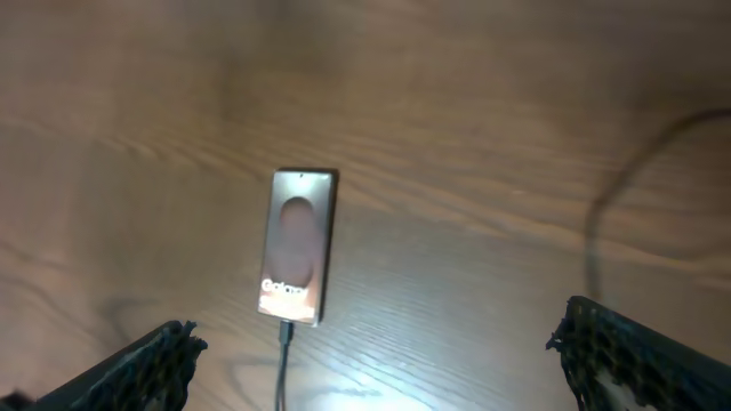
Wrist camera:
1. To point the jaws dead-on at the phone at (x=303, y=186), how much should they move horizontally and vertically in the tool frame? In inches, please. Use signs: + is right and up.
(-2.6, -3.2)
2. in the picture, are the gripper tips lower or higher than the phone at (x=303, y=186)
lower
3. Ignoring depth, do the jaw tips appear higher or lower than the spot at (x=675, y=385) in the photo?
higher
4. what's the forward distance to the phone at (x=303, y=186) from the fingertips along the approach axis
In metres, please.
0.307
